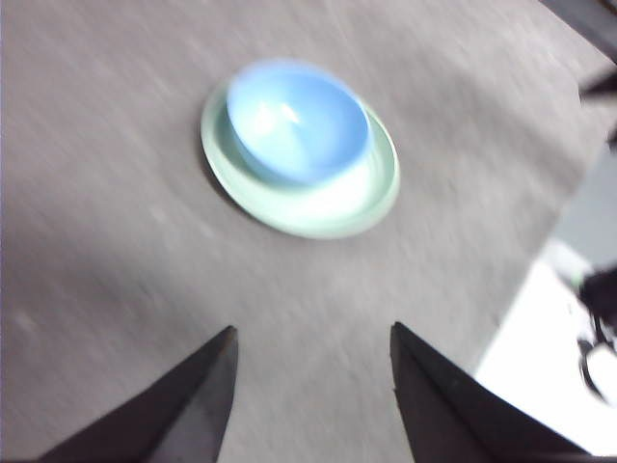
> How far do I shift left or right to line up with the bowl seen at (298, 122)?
Left 20 mm
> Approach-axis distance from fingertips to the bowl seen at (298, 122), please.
384 mm
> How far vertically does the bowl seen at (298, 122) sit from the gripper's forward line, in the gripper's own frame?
Up 16 mm
